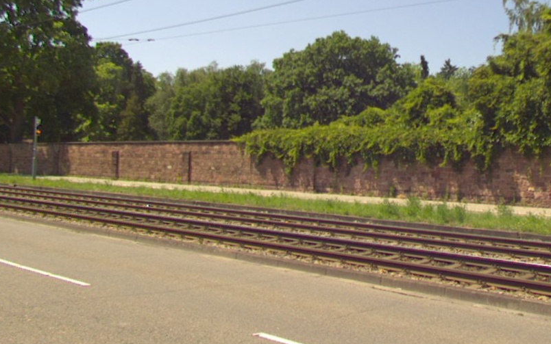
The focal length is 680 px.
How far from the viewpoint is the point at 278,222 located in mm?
20097

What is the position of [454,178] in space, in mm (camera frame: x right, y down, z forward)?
(6112, 236, 22890)

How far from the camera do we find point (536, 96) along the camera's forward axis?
20.8 meters

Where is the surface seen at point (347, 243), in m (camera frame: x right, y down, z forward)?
(1.60, 1.54, 15.03)

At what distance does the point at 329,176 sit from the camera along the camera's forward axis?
26.9 meters

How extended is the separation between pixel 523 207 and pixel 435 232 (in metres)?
6.36

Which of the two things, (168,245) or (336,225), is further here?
(336,225)

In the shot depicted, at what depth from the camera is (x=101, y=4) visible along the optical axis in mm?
51553

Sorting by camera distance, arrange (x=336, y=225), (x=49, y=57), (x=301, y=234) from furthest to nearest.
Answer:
(x=49, y=57)
(x=336, y=225)
(x=301, y=234)

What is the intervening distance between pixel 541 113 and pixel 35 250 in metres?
15.0

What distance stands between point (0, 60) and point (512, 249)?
40.0 meters

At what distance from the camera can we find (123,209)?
25.4 meters

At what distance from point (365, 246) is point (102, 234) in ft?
20.1

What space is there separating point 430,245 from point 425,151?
8805 millimetres

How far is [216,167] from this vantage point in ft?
107

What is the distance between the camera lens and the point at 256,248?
47.3 ft

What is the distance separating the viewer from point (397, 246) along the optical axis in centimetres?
1396

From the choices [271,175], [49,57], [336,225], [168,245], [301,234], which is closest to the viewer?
[168,245]

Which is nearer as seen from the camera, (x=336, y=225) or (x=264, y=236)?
(x=264, y=236)

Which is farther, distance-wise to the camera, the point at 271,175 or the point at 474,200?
the point at 271,175

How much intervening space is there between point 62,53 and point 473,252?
4015 centimetres

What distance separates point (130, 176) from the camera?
3815 centimetres

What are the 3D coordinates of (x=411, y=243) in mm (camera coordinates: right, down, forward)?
(3138, 1586, 15530)
